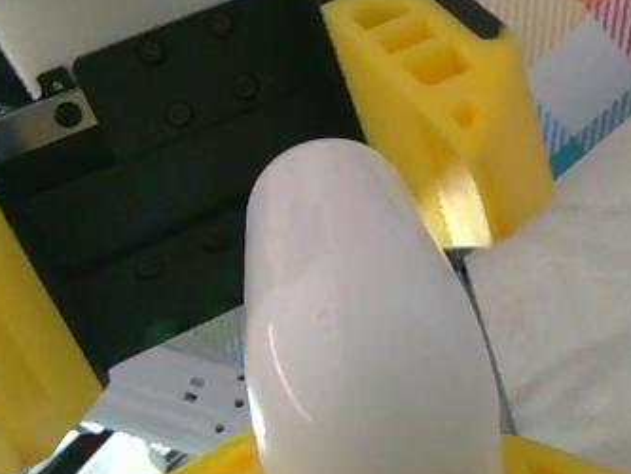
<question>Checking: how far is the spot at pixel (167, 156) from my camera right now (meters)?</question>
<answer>0.167 meters</answer>
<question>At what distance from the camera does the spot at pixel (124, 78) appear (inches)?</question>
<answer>6.4 inches</answer>
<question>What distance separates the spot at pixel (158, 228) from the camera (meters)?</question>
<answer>0.169 meters</answer>
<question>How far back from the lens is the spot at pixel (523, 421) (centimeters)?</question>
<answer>52.3 centimeters</answer>
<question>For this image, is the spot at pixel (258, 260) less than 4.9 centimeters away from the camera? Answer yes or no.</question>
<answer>no</answer>
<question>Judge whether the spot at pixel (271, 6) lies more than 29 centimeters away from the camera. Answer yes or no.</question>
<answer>no</answer>
